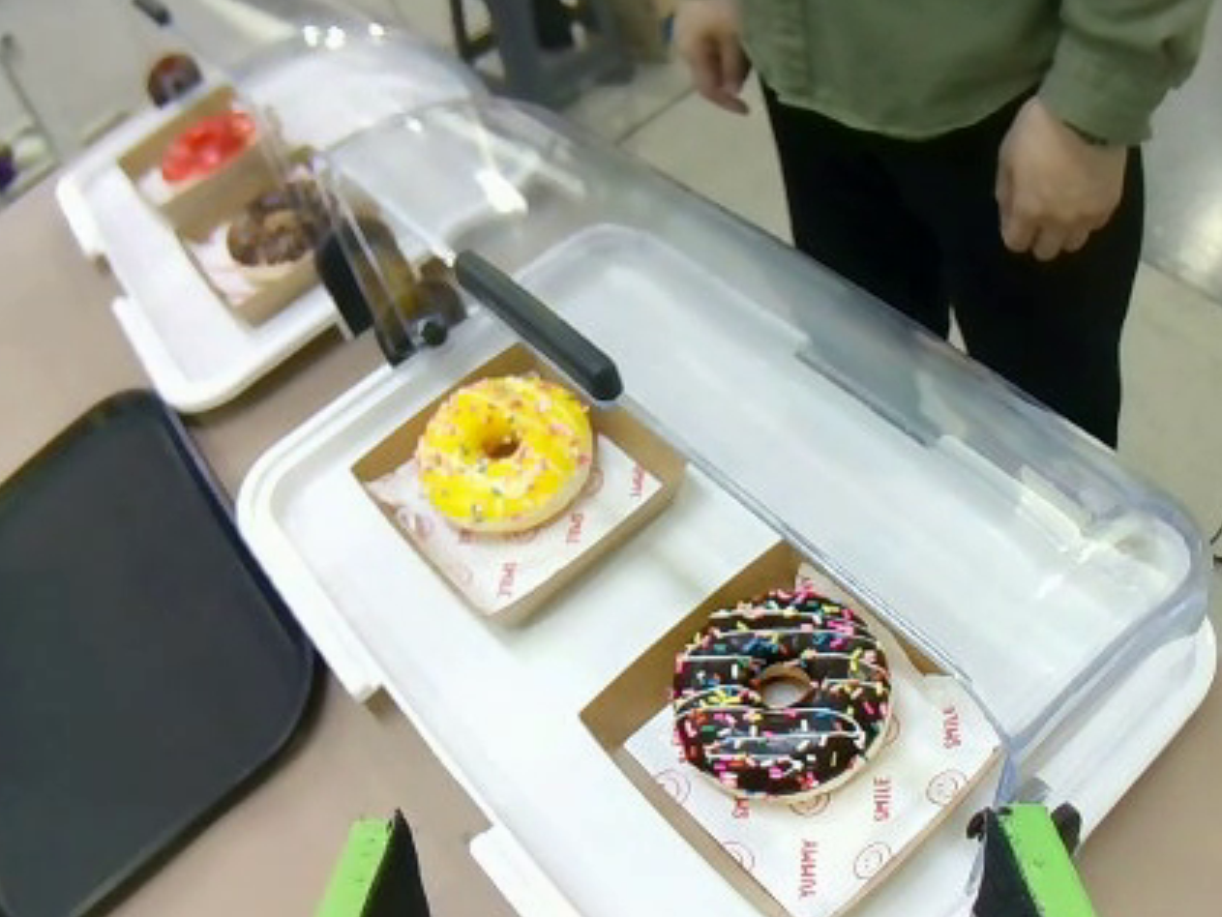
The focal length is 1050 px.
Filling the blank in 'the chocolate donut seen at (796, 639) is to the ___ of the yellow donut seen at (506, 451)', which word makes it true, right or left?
right
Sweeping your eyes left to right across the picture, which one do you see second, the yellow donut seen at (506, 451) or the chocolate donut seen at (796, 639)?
the chocolate donut
